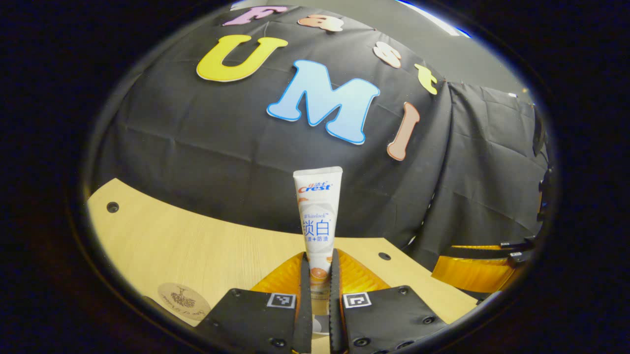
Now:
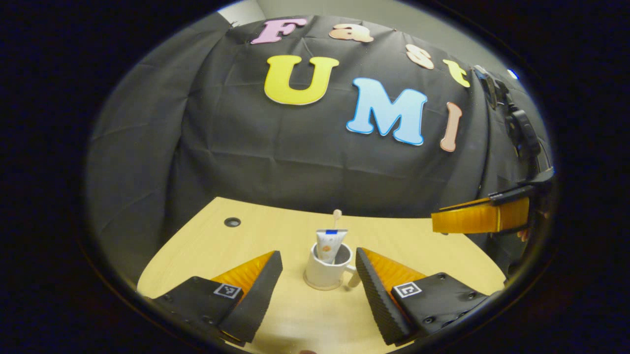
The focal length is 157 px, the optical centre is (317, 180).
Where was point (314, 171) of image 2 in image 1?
[214, 162]
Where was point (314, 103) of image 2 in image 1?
[239, 81]
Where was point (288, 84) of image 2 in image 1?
[221, 61]
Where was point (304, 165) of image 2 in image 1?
[204, 153]
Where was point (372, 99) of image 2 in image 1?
[310, 82]
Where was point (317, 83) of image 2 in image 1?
[251, 61]
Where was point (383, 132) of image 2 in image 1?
[312, 122]
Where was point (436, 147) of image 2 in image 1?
[382, 152]
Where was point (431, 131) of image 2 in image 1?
[378, 130]
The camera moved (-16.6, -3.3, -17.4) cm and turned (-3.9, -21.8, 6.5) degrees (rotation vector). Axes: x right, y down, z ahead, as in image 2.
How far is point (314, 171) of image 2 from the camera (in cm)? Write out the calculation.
In image 1: (214, 162)
Lens distortion: too large to triangulate
Estimated depth ≈ 77.2 cm
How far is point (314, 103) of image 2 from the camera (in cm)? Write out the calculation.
In image 1: (239, 81)
Lens distortion: too large to triangulate
Estimated depth ≈ 67.9 cm
